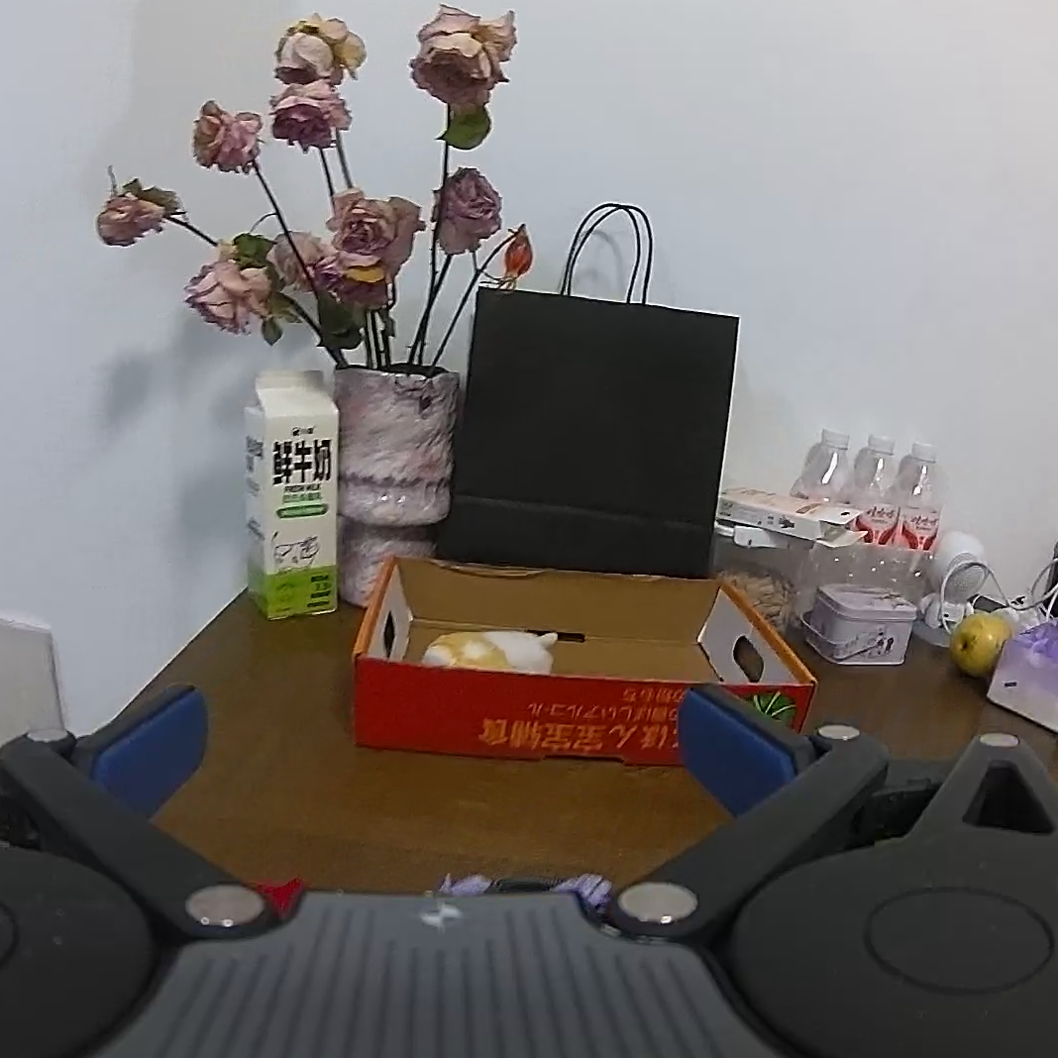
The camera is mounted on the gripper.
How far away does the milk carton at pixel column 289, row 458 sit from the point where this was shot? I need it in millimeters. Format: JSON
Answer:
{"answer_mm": 668}
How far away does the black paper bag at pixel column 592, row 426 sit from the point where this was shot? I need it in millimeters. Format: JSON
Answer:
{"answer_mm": 683}
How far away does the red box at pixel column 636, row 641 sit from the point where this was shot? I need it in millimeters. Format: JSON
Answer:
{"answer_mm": 703}
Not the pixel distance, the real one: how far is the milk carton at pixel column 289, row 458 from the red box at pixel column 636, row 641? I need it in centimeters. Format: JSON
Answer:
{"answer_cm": 37.6}
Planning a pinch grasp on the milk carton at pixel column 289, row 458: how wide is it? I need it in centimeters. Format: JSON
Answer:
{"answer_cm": 8.4}
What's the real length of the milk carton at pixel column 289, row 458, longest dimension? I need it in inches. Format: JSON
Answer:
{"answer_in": 9.3}
